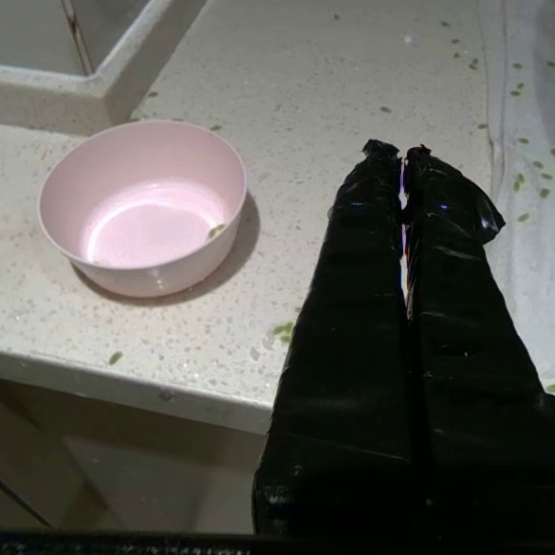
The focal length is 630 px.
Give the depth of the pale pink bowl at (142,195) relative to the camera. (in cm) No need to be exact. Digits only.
42
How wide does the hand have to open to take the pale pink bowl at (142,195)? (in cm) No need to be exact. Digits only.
12
